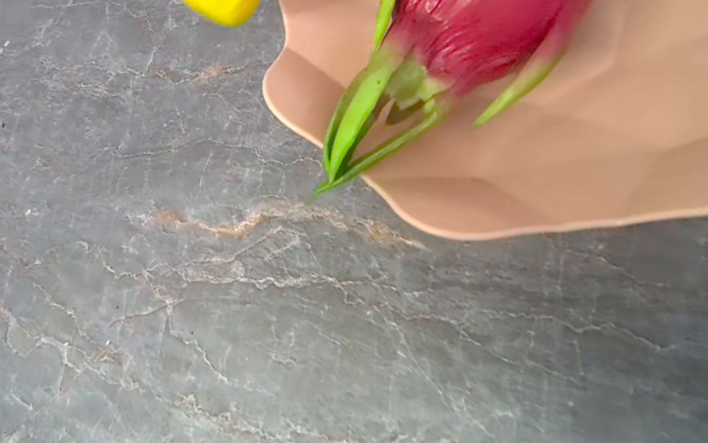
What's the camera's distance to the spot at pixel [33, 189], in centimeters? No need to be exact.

Depth: 37cm.

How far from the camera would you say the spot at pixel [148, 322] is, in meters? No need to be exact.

Maybe 0.31m.

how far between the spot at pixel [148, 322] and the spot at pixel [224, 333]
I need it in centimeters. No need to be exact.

Straight line: 5cm.

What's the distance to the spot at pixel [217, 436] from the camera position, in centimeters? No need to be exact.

Around 27cm.

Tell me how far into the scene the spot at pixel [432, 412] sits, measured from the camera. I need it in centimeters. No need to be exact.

Depth: 25cm.

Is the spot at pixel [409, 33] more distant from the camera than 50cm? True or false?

False.

